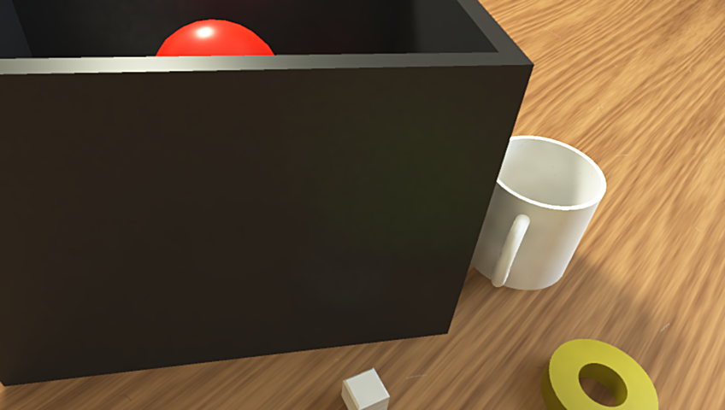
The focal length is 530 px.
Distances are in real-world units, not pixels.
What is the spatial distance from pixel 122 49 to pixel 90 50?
23mm

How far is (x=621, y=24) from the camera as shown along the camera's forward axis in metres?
0.880

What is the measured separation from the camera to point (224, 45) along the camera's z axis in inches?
12.08

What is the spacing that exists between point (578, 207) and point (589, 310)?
0.099 m

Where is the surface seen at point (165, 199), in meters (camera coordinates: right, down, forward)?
(-0.098, -0.003, 0.262)

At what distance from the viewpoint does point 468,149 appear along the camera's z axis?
0.277 metres

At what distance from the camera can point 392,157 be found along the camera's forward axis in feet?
0.890

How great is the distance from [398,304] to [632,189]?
1.072ft

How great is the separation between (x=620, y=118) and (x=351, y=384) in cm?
50.4

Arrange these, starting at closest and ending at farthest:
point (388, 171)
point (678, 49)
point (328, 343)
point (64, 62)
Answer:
point (64, 62)
point (388, 171)
point (328, 343)
point (678, 49)

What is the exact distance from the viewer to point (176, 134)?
9.41 inches

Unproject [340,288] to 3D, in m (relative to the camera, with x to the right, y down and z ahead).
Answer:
(-0.014, 0.053, 0.336)

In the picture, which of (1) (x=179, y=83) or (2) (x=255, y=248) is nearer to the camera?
(1) (x=179, y=83)

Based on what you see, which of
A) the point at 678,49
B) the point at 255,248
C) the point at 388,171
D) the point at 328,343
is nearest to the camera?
the point at 388,171

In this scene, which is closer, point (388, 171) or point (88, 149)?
point (88, 149)

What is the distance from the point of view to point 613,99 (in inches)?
27.00

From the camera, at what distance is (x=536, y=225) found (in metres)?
0.387

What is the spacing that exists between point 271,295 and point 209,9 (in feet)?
0.707

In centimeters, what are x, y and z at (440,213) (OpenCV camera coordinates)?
(4.5, 0.5, 30.6)

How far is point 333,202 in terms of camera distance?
285 millimetres

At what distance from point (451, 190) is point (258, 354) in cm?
18.1

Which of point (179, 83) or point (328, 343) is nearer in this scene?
point (179, 83)

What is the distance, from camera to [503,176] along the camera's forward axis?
46.3 centimetres
